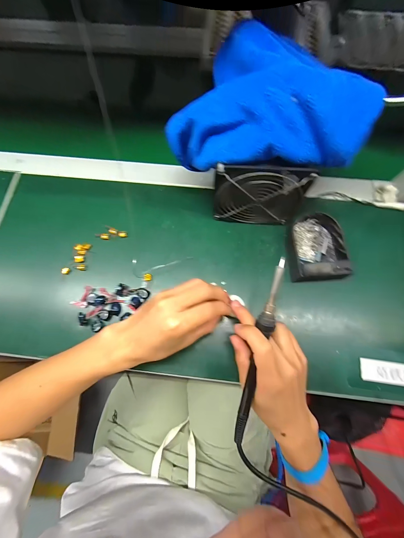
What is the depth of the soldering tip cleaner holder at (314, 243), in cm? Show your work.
Opposite edges: (318, 212), (318, 280)
Physical size ~ 10.1 cm
Apparent size = 280 - 212 = 68 px
Focal length ~ 230 px
Distance = focal length * physical size / apparent size = 230 * 10.1 / 68 = 34.2 cm
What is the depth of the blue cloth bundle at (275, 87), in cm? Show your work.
Opposite edges: (171, 116), (379, 116)
Physical size ~ 23.2 cm
Apparent size = 379 - 171 = 208 px
Distance = focal length * physical size / apparent size = 230 * 23.2 / 208 = 25.7 cm
